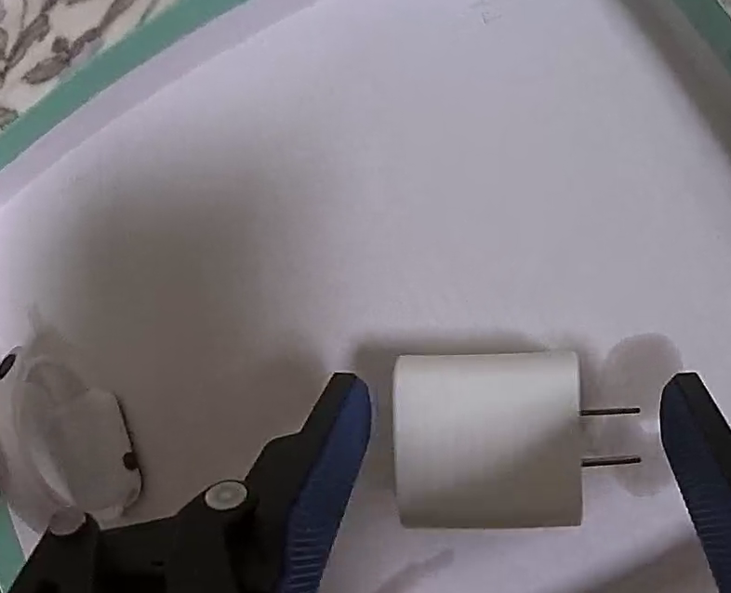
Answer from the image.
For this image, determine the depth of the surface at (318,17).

That's 191 millimeters.

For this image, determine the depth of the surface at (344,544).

That's 156 millimeters.

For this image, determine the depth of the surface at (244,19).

That's 190 millimeters.

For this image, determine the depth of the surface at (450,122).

That's 168 millimeters.

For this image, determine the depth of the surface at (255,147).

That's 187 millimeters.

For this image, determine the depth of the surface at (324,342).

That's 167 millimeters.

